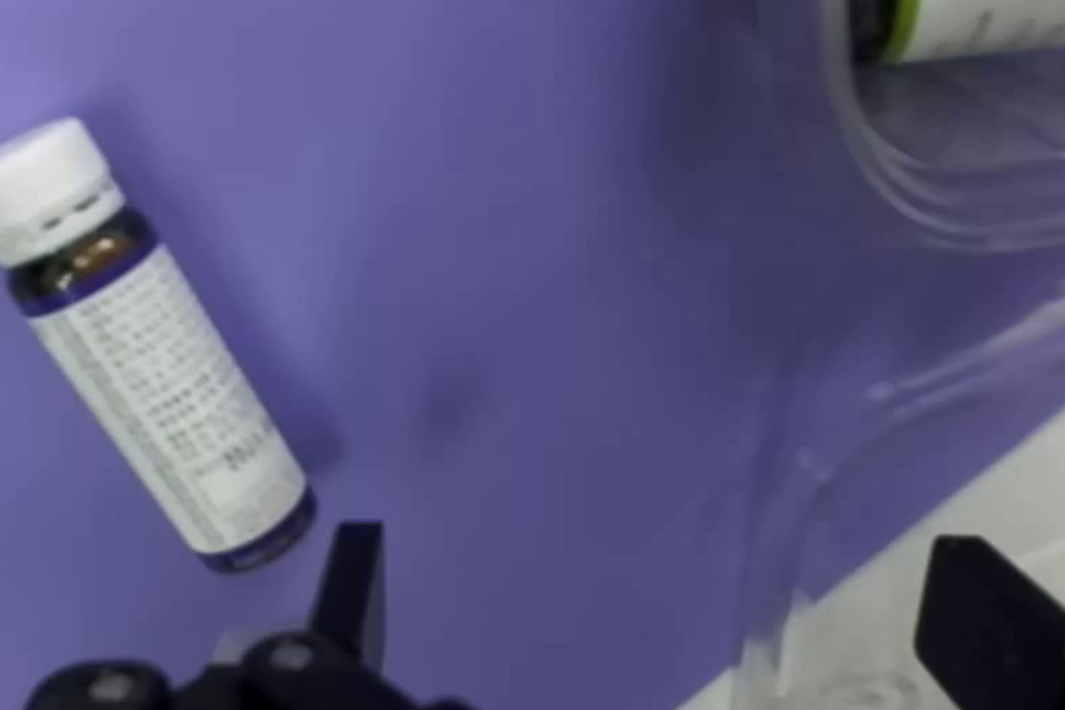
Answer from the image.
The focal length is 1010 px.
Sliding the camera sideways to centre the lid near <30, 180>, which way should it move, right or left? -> left
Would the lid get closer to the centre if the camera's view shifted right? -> no
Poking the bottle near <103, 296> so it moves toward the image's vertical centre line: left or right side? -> left
